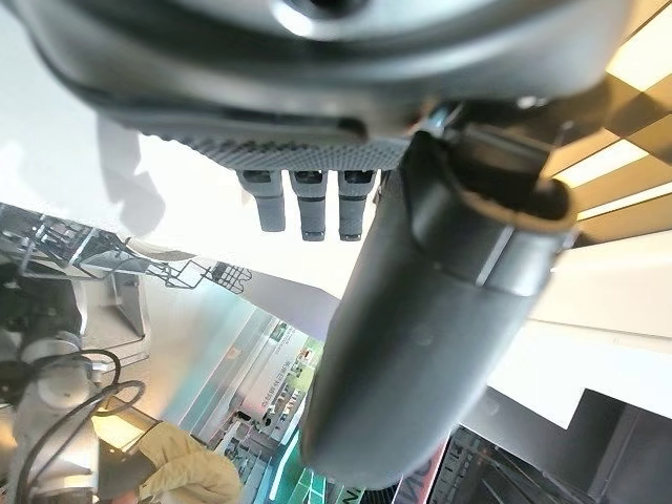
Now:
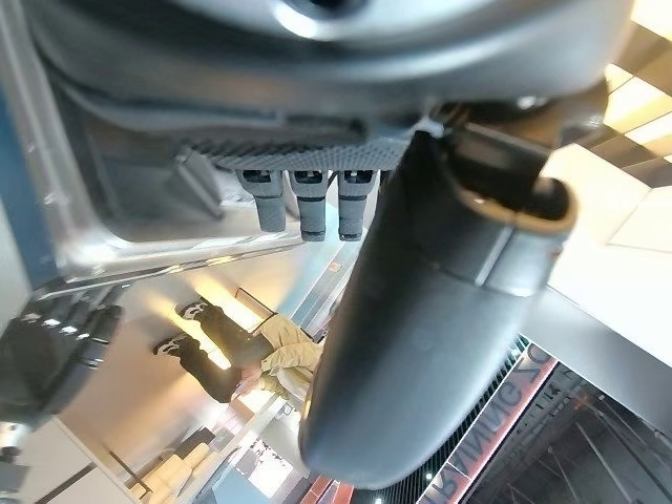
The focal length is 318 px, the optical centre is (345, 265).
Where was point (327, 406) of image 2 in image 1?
on the gripper
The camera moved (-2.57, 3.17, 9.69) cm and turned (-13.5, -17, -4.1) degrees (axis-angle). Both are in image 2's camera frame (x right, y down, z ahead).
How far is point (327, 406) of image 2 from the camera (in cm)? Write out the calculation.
In image 1: it moves with the camera, so can't triangulate
Depth by eye ≈ 7.9 cm
